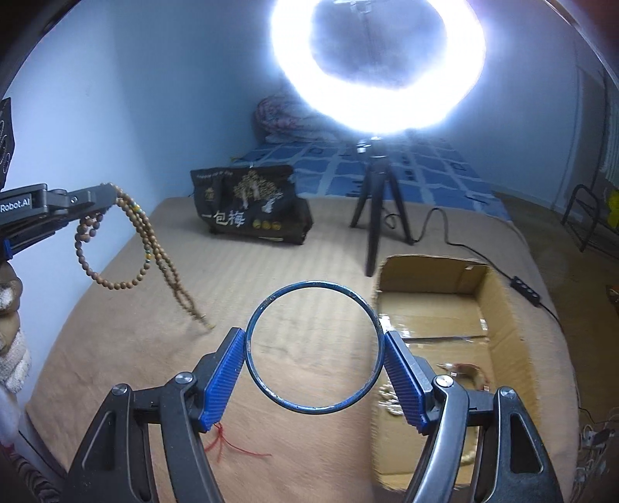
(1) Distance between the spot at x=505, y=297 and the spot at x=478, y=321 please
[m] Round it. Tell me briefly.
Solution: The Euclidean distance from the spot at x=505, y=297 to the spot at x=478, y=321 measures 0.06 m.
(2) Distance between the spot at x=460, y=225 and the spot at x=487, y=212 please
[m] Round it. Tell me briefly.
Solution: The Euclidean distance from the spot at x=460, y=225 to the spot at x=487, y=212 measures 0.16 m.
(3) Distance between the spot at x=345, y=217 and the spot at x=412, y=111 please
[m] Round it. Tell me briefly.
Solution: The Euclidean distance from the spot at x=345, y=217 to the spot at x=412, y=111 measures 0.27 m.
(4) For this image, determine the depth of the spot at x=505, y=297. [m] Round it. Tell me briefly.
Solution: The z-distance from the camera to the spot at x=505, y=297 is 0.22 m.
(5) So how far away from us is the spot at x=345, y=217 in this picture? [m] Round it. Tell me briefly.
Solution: The camera is separated from the spot at x=345, y=217 by 0.48 m.
